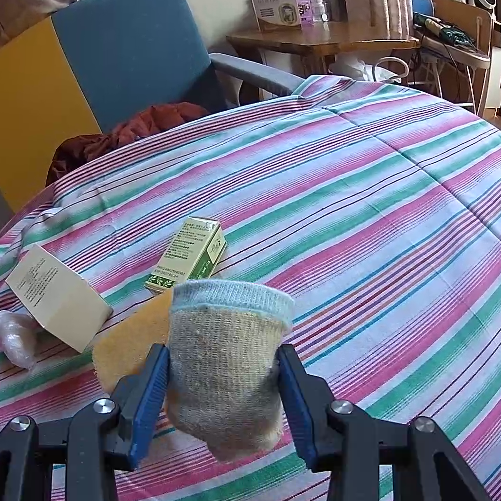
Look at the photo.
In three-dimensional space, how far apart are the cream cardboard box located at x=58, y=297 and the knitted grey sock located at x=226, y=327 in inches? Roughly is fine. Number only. 6
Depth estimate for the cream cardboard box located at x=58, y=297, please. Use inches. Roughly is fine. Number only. 8
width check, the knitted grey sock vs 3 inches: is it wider No
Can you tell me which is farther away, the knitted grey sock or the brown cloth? brown cloth
